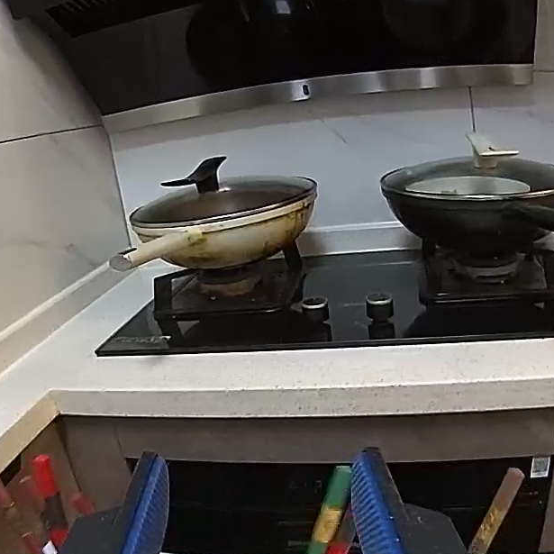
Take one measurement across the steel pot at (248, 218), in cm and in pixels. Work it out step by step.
Actual size ≈ 30.1 cm
Opposite edges: (131, 214), (312, 211)
Size in pixels = √((312 − 131)² + (214 − 211)²) = 181 px
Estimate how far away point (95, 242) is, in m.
1.14
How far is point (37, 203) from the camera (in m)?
0.94
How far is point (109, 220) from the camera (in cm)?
119.4
